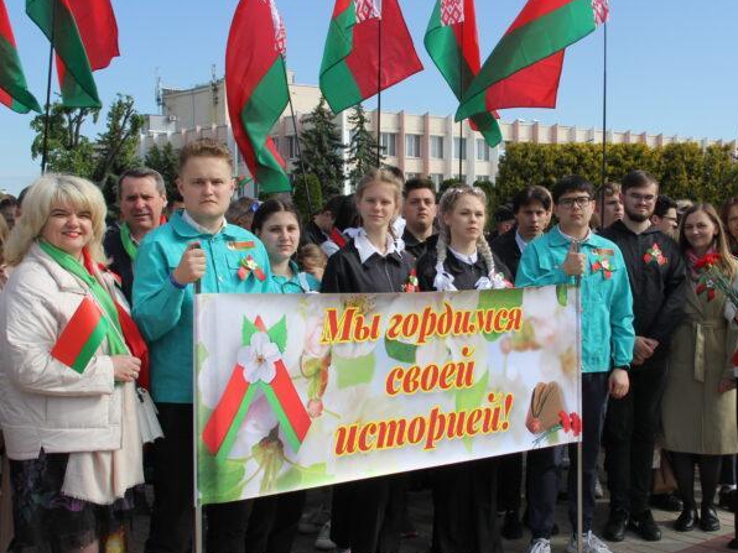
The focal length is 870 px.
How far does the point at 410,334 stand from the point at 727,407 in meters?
2.96

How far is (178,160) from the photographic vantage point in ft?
13.7

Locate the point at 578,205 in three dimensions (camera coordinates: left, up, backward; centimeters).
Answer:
(-125, 42, -514)

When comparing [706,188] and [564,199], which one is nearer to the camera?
[564,199]

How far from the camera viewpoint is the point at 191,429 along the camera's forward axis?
3973mm

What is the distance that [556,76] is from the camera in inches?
318

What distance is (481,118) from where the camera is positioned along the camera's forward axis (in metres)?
8.70

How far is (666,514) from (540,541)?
177 centimetres

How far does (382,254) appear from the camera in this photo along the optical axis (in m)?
4.60

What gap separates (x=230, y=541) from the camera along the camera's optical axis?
160 inches

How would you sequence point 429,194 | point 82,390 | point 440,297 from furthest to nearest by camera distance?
point 429,194 > point 440,297 > point 82,390

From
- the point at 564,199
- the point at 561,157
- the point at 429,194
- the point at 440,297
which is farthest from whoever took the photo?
the point at 561,157

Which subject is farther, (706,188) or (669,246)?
(706,188)

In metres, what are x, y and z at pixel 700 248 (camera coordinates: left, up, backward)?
(-2.37, 0.20, -6.13)

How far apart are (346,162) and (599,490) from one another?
54775 millimetres

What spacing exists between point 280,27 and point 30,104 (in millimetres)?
2481

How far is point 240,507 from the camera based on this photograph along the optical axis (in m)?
4.05

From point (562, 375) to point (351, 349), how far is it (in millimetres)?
1444

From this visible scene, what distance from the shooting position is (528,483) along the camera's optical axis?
519 centimetres

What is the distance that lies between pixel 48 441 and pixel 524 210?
4.17 meters

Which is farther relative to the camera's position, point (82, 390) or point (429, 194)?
point (429, 194)

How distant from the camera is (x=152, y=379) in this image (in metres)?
4.00

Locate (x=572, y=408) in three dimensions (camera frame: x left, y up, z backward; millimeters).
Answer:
(-1160, -754, -4902)
